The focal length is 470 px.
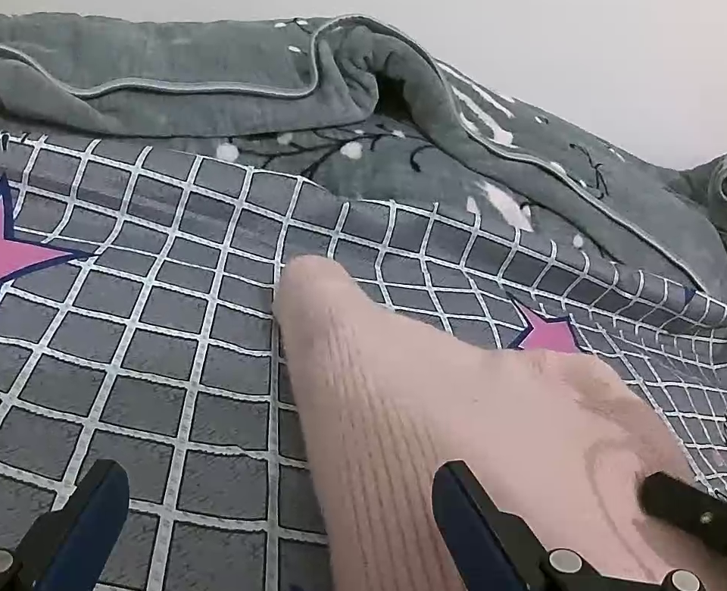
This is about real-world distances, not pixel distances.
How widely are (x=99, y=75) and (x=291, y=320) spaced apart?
305mm

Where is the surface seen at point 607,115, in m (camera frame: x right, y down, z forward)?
(0.491, -0.358, 0.780)

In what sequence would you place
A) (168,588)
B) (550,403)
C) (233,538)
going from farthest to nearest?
1. (550,403)
2. (233,538)
3. (168,588)

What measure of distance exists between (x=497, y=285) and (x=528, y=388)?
0.702 feet

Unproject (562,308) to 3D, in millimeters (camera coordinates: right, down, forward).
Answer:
(207, 9, 453)

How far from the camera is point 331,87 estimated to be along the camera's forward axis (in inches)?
15.95

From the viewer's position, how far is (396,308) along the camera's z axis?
0.350 metres

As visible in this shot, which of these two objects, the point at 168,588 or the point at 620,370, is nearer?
the point at 168,588

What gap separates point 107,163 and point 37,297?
13.0 cm

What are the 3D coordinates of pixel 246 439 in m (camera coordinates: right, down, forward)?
(-0.053, 0.066, 0.201)

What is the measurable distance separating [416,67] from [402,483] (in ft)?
1.280

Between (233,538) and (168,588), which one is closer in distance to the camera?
(168,588)

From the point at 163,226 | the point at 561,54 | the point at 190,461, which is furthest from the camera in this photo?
the point at 561,54

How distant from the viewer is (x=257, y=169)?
36.9cm

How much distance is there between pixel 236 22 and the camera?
0.458m

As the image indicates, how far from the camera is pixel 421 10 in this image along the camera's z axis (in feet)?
2.267

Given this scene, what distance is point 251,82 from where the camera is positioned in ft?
1.290

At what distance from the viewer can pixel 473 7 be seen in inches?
27.18

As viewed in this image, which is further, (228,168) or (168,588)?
(228,168)

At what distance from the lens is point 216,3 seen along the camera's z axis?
0.657 meters

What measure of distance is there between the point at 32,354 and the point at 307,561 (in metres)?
0.167

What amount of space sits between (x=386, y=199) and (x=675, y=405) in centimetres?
34.1

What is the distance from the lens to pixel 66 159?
0.291 meters
